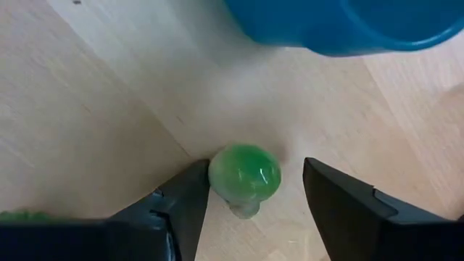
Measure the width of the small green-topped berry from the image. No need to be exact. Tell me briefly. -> The width of the small green-topped berry is 28 mm.
